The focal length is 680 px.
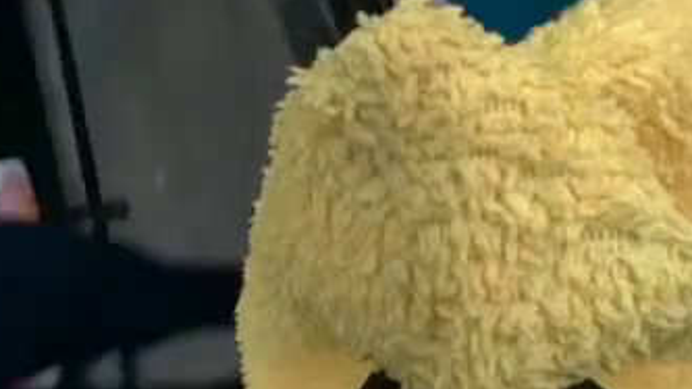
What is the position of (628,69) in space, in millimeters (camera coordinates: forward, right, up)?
(92, 39, 17)

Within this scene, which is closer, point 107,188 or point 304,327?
point 304,327

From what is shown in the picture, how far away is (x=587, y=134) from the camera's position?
83 mm

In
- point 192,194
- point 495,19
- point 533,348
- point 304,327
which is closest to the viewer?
point 533,348

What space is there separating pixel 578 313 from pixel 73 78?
92.18 inches

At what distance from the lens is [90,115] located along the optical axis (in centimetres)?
214.5

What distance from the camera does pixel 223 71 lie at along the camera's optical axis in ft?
5.779

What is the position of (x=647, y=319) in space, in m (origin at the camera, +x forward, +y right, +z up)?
(0.078, 0.036, -0.015)

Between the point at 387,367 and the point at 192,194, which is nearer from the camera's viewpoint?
the point at 387,367

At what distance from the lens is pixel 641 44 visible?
9.3 cm

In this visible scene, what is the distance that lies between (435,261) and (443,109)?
0.018m

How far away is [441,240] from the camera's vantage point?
0.081 m

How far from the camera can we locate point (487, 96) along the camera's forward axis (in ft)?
0.271

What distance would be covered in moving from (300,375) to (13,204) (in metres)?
2.038

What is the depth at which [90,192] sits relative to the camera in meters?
2.095

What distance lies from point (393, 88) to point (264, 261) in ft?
0.106

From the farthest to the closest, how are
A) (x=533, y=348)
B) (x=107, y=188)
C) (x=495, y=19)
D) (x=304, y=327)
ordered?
(x=107, y=188) > (x=495, y=19) > (x=304, y=327) > (x=533, y=348)

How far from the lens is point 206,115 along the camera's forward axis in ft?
5.870

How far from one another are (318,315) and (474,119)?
0.109 feet

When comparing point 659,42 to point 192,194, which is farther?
point 192,194

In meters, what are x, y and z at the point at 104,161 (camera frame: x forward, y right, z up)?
(2.077, -0.702, 0.093)

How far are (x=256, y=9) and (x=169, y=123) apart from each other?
0.410 meters

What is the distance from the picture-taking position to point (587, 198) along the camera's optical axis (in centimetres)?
8.0
